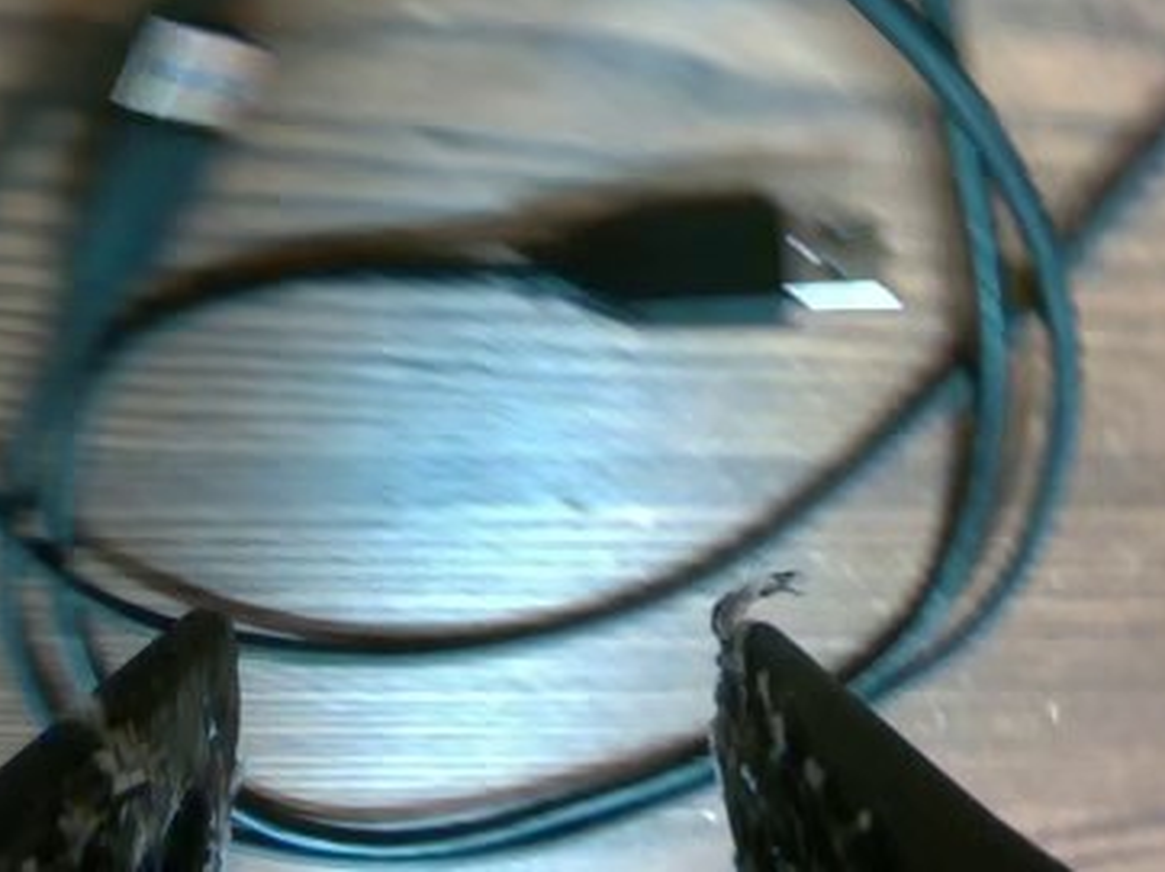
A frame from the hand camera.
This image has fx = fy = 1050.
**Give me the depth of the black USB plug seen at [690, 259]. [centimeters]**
roughly 14.8 centimeters

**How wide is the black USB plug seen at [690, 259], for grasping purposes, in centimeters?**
roughly 1.9 centimeters

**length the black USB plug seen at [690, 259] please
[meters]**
roughly 0.051 meters

